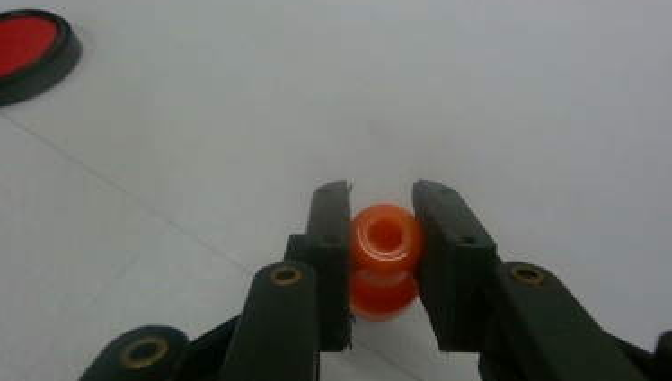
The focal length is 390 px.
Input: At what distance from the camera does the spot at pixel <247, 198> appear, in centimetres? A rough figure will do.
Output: around 16 cm
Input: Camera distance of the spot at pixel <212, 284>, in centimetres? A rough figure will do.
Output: around 14 cm
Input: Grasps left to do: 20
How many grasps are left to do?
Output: 20 grasps
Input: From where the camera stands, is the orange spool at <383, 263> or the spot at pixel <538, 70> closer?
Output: the orange spool at <383, 263>
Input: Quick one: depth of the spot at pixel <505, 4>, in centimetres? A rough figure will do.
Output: around 23 cm
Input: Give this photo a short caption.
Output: Gripper holding a small orange object
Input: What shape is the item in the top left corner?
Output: It looks like a round, flat disc, partly cut off by the edge of the photo.
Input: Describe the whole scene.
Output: A black two-fingered gripper holds a shiny orange, spool-like object between its jaws. Below is a pale, plain surface with thin lines across it. A red disc with a black rim is partly visible in the top left corner.
